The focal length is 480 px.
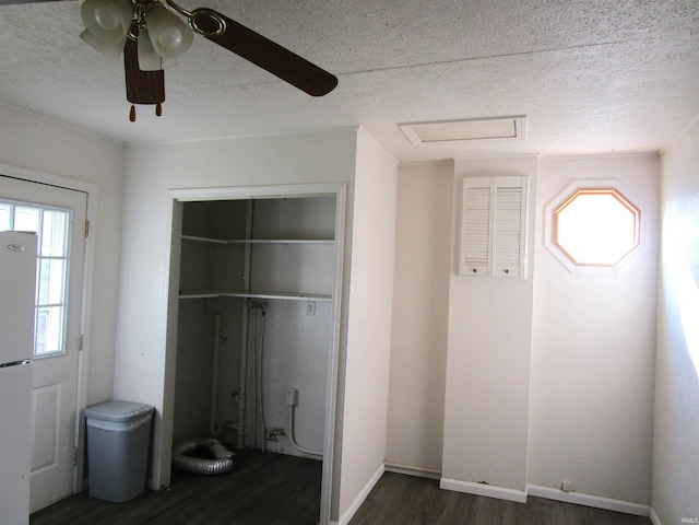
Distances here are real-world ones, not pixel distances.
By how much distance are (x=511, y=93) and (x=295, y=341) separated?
2632 millimetres

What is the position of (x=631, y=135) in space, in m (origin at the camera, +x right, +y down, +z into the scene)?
(1.71, -0.77, 2.89)

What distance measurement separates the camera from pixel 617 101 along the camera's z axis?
2340mm

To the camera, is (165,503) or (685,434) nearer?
(685,434)

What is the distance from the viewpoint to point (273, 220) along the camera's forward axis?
421 cm

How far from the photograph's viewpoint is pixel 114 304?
11.4 ft

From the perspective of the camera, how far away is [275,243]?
4105 millimetres

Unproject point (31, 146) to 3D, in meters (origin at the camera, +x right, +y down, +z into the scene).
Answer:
(-1.92, -0.70, 2.88)

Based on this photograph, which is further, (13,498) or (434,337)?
(434,337)

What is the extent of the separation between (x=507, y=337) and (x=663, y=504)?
1344 mm

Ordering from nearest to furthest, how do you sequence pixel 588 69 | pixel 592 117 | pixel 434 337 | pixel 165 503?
pixel 588 69 → pixel 592 117 → pixel 165 503 → pixel 434 337

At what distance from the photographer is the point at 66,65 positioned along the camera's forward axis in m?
2.18

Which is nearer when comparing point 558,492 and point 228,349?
point 558,492

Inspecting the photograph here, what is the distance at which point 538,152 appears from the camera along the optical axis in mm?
3396

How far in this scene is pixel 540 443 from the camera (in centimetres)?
350

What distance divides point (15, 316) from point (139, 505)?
160 centimetres

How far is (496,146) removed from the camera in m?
3.26

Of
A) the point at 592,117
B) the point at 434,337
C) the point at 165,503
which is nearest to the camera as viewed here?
the point at 592,117

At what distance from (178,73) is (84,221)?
154 centimetres

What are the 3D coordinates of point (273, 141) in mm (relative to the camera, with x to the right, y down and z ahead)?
(-498, -791, 3137)

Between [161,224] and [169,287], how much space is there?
0.45m

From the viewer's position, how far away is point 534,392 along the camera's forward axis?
3.53 m

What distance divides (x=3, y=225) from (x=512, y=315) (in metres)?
3.30
